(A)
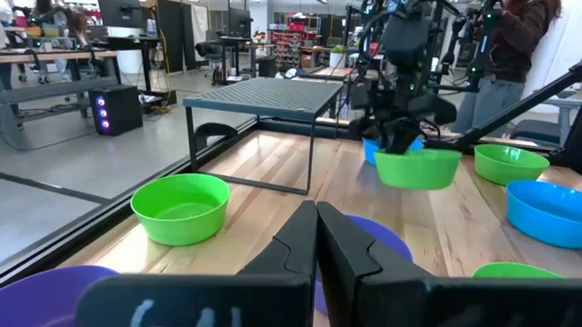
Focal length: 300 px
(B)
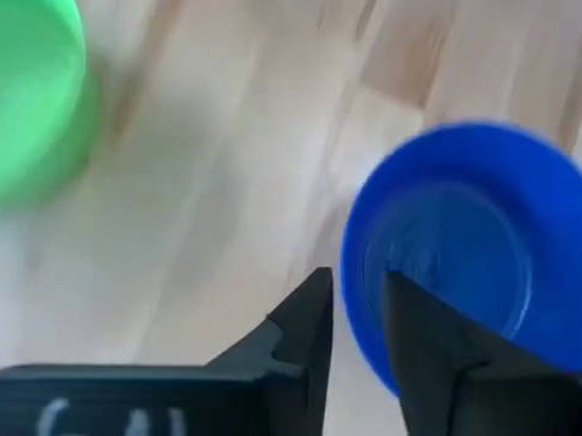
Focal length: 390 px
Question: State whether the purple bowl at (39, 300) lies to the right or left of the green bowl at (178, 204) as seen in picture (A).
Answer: Left.

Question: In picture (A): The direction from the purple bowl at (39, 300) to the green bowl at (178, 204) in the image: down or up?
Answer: Up.

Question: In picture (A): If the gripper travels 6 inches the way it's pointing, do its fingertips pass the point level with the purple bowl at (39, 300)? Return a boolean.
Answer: True

